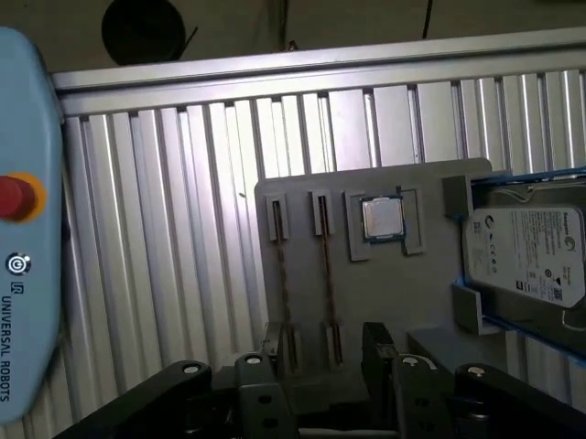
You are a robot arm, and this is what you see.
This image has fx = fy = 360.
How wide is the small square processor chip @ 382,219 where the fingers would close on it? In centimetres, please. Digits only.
3.2

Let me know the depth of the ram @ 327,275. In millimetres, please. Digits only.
304

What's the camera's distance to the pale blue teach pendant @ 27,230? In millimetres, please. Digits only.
264

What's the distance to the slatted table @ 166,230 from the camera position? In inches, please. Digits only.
12.0

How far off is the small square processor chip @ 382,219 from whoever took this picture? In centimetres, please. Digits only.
29.6

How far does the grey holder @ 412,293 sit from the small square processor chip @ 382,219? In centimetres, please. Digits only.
7.2

